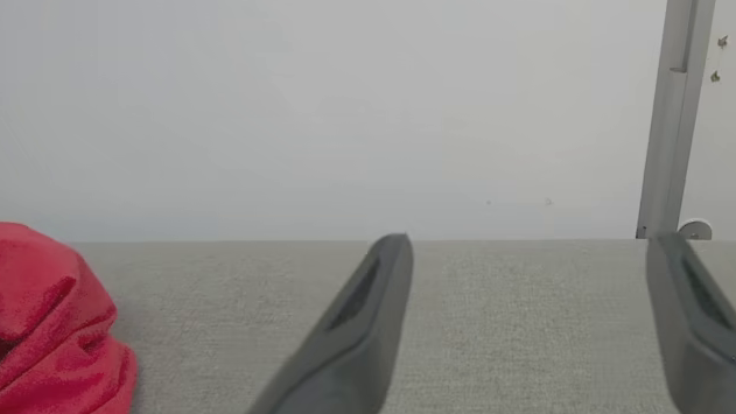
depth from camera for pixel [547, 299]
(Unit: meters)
Approximately 0.367 meters.
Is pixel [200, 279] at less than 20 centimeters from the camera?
no
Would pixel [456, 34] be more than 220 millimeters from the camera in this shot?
yes
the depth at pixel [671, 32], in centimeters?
Looks like 51.4 centimeters.
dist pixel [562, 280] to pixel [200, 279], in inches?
It comes to 9.6 inches.
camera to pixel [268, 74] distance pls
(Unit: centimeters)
About 57.2 centimeters from the camera.
